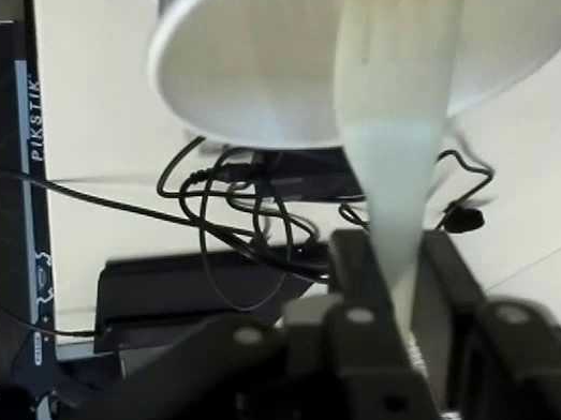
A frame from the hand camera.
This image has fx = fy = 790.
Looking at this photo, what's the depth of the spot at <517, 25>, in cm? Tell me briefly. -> The depth of the spot at <517, 25> is 15.2 centimetres.
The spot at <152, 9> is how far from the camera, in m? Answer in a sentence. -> From the lens, the spot at <152, 9> is about 0.359 metres away.
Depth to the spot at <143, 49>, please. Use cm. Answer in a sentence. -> The spot at <143, 49> lies at roughly 38.9 centimetres from the camera.
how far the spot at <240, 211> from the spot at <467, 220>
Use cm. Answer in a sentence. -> The direct distance between the spot at <240, 211> and the spot at <467, 220> works out to 25.1 centimetres.
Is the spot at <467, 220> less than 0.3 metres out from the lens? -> No.
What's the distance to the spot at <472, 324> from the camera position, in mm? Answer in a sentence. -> Looking through the camera, the spot at <472, 324> is about 128 millimetres away.
